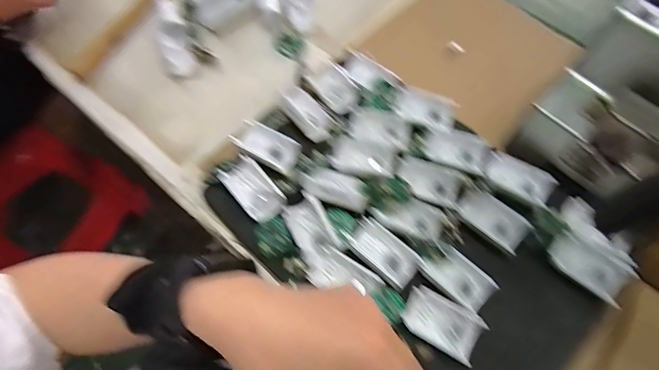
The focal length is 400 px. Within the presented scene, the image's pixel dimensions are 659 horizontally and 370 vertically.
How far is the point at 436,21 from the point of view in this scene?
497 millimetres

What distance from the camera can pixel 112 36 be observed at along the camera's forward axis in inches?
18.84

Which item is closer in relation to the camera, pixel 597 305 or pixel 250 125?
pixel 597 305

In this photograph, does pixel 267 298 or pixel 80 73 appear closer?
pixel 267 298

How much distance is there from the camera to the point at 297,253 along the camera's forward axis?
1.119 feet

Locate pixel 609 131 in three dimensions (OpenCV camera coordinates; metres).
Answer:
(0.227, -0.044, 0.320)

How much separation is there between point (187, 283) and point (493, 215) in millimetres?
266

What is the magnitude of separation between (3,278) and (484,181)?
0.387m

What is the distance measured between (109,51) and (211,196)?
24.4 centimetres

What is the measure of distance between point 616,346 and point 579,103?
20.6 cm

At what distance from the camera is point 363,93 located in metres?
0.405

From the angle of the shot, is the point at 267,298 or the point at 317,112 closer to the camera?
the point at 267,298

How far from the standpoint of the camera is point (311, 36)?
474 mm

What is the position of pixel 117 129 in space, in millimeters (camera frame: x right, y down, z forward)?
(-232, -61, 432)

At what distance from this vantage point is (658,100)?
0.322 meters

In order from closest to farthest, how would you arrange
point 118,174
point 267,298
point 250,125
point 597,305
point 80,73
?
1. point 267,298
2. point 597,305
3. point 250,125
4. point 80,73
5. point 118,174

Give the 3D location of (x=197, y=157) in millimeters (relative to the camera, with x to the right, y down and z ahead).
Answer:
(-139, -29, 416)

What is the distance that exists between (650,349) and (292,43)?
17.95 inches

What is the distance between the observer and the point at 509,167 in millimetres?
381

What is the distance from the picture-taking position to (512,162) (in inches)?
15.00

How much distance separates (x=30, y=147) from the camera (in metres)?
0.793

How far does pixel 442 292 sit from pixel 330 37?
1.036 ft

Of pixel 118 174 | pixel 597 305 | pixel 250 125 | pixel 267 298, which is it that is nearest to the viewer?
pixel 267 298
